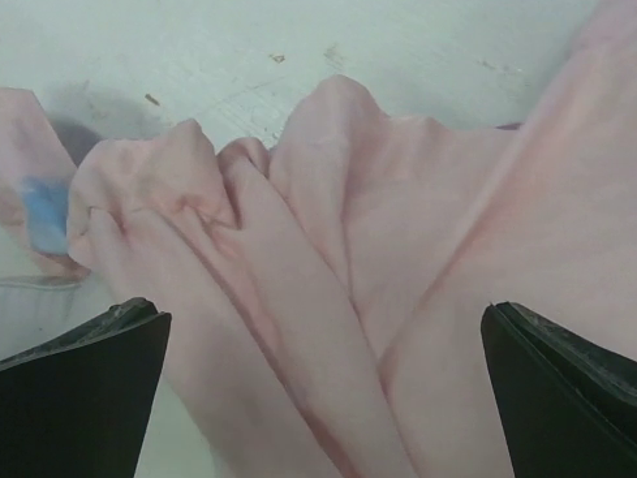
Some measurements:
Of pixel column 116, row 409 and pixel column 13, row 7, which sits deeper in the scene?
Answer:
Pixel column 13, row 7.
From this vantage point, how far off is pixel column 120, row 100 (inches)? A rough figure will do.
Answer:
16 in.
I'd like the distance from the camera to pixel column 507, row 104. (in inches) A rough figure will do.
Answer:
15 in.
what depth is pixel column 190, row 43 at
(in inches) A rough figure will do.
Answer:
15 in.
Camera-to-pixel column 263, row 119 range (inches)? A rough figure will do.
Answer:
15 in.
